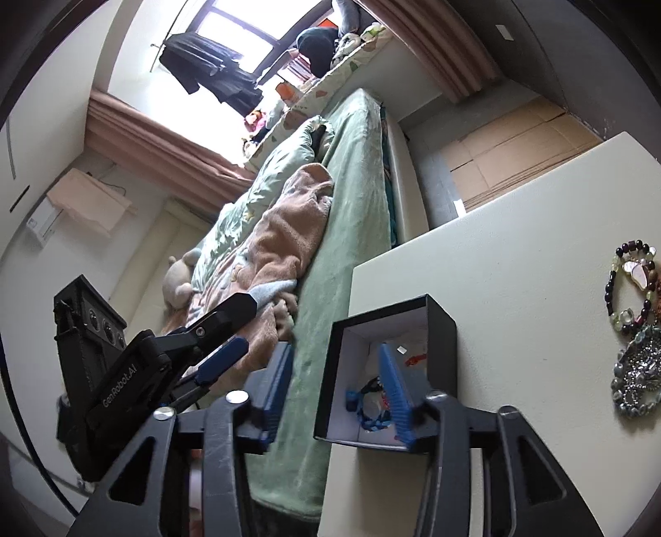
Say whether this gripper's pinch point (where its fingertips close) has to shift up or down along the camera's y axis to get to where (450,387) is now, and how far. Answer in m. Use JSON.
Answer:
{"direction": "down", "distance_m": 0.040}

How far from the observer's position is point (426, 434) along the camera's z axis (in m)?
0.064

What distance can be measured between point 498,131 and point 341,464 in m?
1.276

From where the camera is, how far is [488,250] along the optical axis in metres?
0.211

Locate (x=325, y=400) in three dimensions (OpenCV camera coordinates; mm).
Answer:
(-7, 101, 207)

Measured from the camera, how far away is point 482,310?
0.631ft

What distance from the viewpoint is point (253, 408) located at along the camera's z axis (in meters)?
0.076

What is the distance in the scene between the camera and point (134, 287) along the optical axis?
5.416ft

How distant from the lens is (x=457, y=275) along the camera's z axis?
0.229 meters

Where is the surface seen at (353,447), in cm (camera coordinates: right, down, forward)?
(1.9, 16.1, 21.4)

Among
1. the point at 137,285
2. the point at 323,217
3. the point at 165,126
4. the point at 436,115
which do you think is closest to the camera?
the point at 323,217

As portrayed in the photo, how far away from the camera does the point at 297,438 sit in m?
0.274

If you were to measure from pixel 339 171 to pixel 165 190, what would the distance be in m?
2.094

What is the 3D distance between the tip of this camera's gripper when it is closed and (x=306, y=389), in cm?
21.1

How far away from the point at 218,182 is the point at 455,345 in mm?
2114

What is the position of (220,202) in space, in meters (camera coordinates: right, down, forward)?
(-0.990, -0.721, 1.989)

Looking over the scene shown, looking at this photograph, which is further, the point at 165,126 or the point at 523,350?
the point at 165,126

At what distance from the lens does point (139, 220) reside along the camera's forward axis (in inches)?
71.25

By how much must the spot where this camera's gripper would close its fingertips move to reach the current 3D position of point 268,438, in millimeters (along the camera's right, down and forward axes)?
(-22, 12, -61)

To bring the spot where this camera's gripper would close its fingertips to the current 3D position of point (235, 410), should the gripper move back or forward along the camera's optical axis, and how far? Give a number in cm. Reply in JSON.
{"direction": "back", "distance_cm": 5.7}

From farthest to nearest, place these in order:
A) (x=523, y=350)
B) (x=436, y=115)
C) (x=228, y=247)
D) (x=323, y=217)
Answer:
(x=436, y=115), (x=228, y=247), (x=323, y=217), (x=523, y=350)

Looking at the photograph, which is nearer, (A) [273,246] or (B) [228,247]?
(A) [273,246]

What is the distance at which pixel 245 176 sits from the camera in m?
1.814

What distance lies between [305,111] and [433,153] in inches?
34.48

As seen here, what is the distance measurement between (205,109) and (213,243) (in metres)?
1.521

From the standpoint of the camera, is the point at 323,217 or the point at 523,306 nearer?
the point at 523,306

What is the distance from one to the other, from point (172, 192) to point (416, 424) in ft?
8.237
